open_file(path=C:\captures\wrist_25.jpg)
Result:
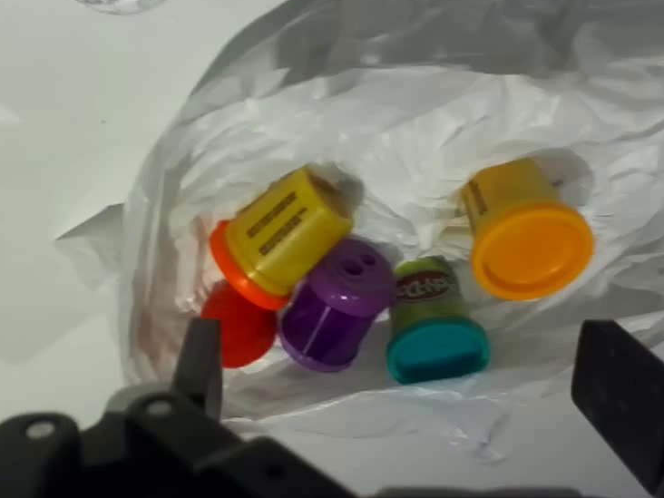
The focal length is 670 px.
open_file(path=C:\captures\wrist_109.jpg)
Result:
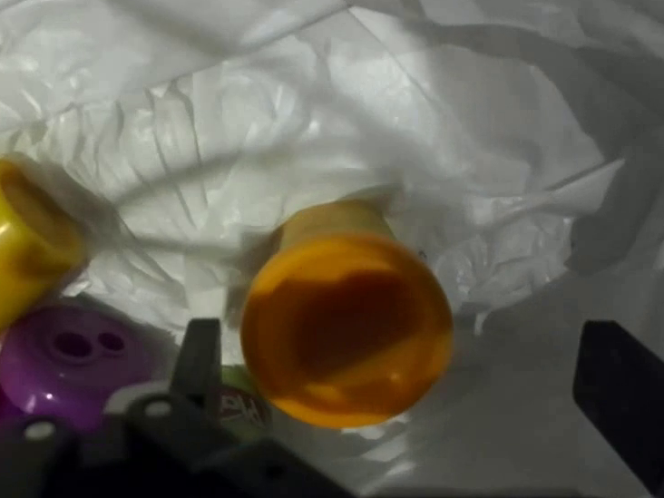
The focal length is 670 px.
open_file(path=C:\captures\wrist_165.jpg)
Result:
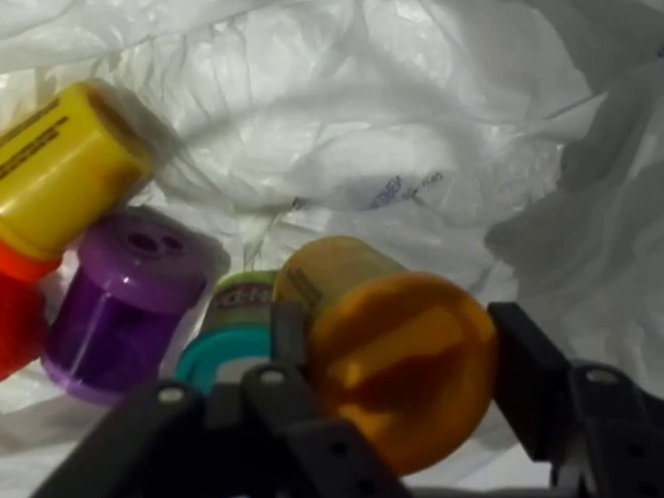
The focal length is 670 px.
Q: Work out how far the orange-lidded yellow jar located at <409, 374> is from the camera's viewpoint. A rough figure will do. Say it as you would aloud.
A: Fifteen centimetres.
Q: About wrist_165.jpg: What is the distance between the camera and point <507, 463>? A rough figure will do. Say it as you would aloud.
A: Thirty-two centimetres.
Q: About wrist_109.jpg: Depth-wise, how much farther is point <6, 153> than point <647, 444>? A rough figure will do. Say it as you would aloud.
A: Four centimetres.
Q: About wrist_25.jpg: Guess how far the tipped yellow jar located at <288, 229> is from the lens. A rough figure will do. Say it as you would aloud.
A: Thirty centimetres.
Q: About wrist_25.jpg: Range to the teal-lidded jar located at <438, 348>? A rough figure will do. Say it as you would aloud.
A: Thirty-three centimetres.
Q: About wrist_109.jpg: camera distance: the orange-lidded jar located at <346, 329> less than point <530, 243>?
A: Yes.
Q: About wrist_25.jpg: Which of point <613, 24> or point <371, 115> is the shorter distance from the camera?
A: Point <613, 24>.
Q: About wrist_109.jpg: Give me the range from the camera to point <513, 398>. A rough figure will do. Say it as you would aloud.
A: Twenty-two centimetres.
